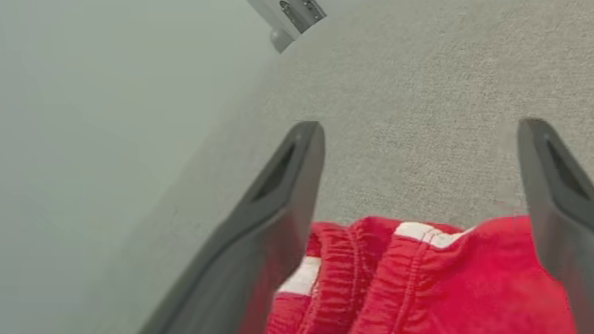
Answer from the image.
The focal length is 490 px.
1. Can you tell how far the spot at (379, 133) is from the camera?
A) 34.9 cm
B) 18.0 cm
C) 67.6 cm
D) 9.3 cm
A) 34.9 cm
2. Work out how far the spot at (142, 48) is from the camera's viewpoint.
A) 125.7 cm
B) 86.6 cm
B) 86.6 cm
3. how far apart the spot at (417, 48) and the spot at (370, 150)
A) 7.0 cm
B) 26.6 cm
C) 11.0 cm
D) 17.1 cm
C) 11.0 cm
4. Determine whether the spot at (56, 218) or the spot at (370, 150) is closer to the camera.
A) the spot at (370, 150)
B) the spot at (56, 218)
A) the spot at (370, 150)
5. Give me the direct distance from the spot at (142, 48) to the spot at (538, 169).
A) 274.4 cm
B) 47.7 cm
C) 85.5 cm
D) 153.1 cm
C) 85.5 cm
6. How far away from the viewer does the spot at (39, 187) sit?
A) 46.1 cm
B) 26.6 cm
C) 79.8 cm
C) 79.8 cm
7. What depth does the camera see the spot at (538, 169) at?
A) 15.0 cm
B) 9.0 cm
B) 9.0 cm
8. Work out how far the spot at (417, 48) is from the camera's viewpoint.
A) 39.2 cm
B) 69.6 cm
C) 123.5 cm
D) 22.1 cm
A) 39.2 cm
